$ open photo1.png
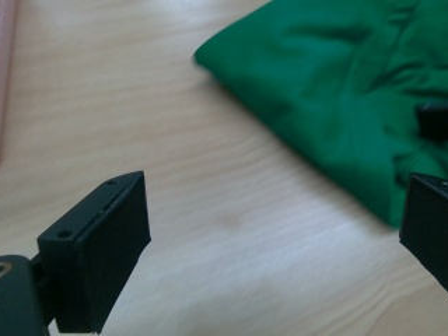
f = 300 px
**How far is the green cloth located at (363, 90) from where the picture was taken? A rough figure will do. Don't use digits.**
Twenty-two centimetres

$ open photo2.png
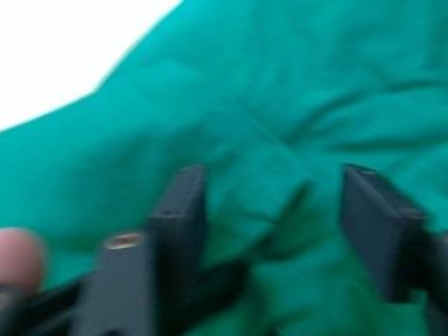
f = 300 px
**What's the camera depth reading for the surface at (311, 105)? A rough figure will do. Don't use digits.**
Fourteen centimetres

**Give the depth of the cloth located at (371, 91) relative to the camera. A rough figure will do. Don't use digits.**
Fourteen centimetres

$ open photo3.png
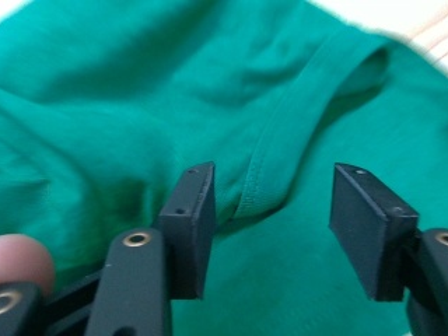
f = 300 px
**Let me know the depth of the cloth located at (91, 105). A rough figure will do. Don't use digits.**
Fifteen centimetres

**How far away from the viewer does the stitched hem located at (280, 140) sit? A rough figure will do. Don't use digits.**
Thirteen centimetres

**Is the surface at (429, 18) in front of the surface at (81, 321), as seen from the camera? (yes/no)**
No

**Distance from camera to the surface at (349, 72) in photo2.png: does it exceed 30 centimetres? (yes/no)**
No

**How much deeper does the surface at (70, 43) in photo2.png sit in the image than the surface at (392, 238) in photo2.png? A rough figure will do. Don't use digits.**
Nineteen centimetres

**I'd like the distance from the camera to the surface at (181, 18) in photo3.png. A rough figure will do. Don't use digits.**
Fifteen centimetres

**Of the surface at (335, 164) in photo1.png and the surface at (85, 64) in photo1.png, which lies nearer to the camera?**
The surface at (335, 164) in photo1.png

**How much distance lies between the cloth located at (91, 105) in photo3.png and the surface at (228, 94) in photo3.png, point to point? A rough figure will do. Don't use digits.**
Seven centimetres

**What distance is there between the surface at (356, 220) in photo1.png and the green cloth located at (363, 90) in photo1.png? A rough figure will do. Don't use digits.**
Ten centimetres

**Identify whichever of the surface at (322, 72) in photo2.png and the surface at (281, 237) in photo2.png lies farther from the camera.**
The surface at (322, 72) in photo2.png

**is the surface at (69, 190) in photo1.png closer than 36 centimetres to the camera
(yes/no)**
Yes

